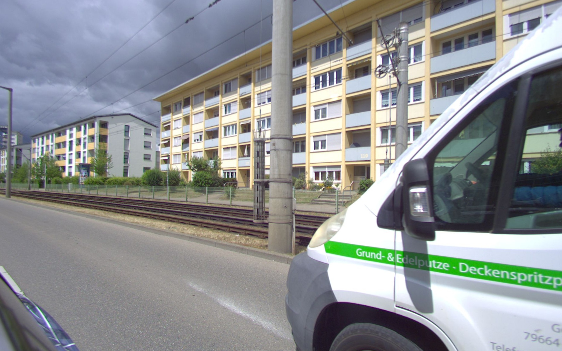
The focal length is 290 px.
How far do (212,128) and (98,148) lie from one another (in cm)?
3156

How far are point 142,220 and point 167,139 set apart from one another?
40650mm

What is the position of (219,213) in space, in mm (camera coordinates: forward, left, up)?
(14474, 2822, -1901)

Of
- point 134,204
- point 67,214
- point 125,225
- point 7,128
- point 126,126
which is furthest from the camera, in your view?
point 126,126

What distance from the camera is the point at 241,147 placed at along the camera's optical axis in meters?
33.5

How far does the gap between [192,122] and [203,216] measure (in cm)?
3127

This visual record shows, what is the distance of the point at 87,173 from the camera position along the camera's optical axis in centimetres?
4645

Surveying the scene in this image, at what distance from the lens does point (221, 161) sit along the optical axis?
118 ft

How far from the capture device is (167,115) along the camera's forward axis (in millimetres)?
46868

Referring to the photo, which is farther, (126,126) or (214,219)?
(126,126)

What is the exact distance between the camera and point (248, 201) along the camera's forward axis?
21.3m

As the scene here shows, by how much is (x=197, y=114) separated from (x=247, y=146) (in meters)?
11.4

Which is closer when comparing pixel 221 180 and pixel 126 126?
pixel 221 180

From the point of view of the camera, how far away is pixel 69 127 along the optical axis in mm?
64118

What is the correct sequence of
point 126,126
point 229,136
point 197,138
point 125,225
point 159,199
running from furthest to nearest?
point 126,126, point 197,138, point 229,136, point 159,199, point 125,225

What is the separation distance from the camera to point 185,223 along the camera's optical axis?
35.5 feet

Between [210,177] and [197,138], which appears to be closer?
[210,177]

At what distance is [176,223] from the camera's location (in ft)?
35.5

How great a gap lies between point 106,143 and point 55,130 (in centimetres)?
2429

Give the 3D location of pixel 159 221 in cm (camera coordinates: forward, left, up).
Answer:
(1079, 432, -168)

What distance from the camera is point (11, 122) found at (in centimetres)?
2631

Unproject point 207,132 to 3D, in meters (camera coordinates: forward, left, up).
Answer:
(38.85, 9.26, 5.48)

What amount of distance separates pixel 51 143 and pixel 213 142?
5891cm
